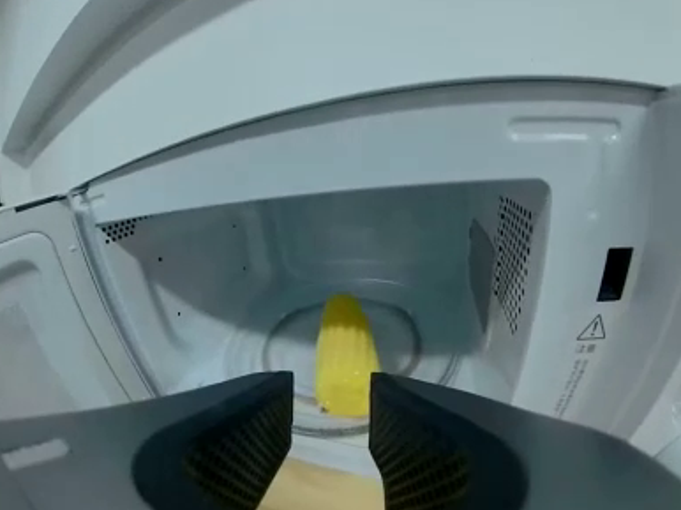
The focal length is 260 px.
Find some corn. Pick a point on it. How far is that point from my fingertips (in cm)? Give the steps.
Where the fingertips would meet: at (316, 376), depth ≈ 10.7 cm
Corn: at (346, 357), depth ≈ 20.0 cm
Ahead = object depth - fingertip depth = 20.0 - 10.7 = 9.3 cm
Right of the fingertips ≈ 1.7 cm
Down from the fingertips ≈ 3.1 cm
Total distance = √(ahead² + right² + down²) = √(9.3² + 1.7² + 3.1²) = 9.9 cm
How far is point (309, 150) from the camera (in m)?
0.098
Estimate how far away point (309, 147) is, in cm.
9.7
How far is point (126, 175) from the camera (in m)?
0.137
